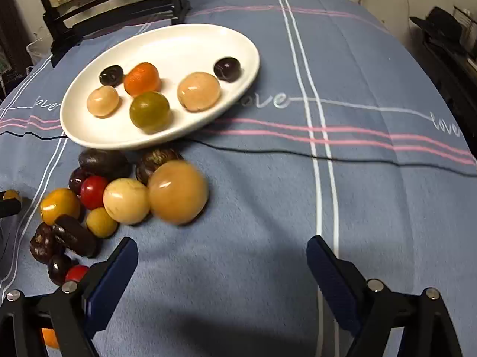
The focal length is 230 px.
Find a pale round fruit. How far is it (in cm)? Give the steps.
Pixel: (177, 187)
Endpoints: (162, 219), (191, 164)
Size in pixels = √((191 − 162)² + (219 − 164)²) = 62 px
Real size ≈ 4.4 cm
Distance = focal length × real size / size in pixels = 230 × 4.4 / 62 = 16.3 cm
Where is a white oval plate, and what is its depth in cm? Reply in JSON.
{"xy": [180, 50], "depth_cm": 30.0}
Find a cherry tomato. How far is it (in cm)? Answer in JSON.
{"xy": [93, 187], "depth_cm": 17.3}
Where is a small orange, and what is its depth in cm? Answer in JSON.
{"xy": [142, 79], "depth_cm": 23.0}
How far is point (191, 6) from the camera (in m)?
0.439
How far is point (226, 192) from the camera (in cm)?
18.0
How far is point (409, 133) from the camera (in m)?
0.179
